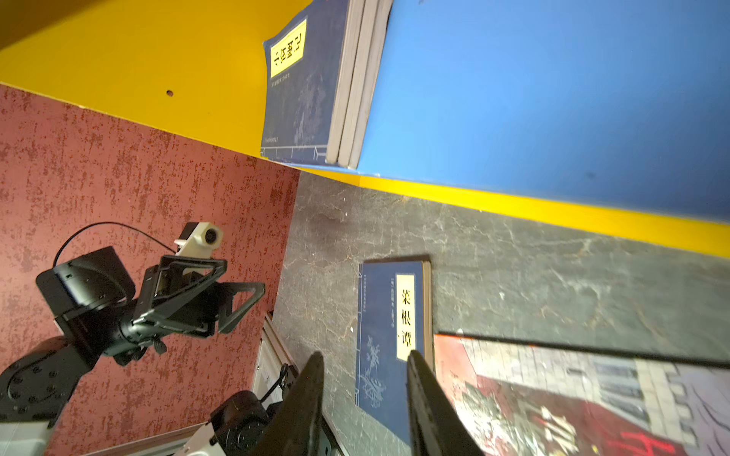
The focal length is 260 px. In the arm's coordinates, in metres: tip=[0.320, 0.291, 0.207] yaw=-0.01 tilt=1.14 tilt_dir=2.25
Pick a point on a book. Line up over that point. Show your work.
Book: at (394, 303)
Spot straight below the gripper: (555, 335)
Error right in the picture: about -0.167 m
Error up in the picture: about 0.026 m
Picture right, in the arm's axes = (cos(yaw), sin(yaw)) = (cos(-0.01), sin(-0.01)) = (1.000, -0.010)
Picture up, in the arm's axes = (-sin(yaw), cos(yaw)) = (0.010, 1.000)
Move = error right * picture right + error up * picture up = -0.167 * (1.000, -0.010) + 0.026 * (0.010, 1.000) = (-0.167, 0.028) m
New position = tip + move = (0.320, 0.291) + (-0.167, 0.028) = (0.153, 0.319) m
Distance to move = sqrt((-0.167)^2 + 0.028^2) = 0.169 m
Lined up already (within 0.02 m)? 0.169 >= 0.02, so no
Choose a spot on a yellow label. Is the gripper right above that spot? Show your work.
Yellow label: at (287, 51)
Spot straight below the gripper: (555, 335)
Error right in the picture: about -0.120 m
Error up in the picture: about 0.256 m
Picture right, in the arm's axes = (cos(yaw), sin(yaw)) = (cos(-0.01), sin(-0.01)) = (1.000, -0.010)
Picture up, in the arm's axes = (-sin(yaw), cos(yaw)) = (0.010, 1.000)
Move = error right * picture right + error up * picture up = -0.120 * (1.000, -0.010) + 0.256 * (0.010, 1.000) = (-0.117, 0.257) m
New position = tip + move = (0.320, 0.291) + (-0.117, 0.257) = (0.203, 0.548) m
Distance to move = sqrt((-0.117)^2 + 0.257^2) = 0.282 m
Lined up (within 0.02 m)? 0.282 >= 0.02, so no
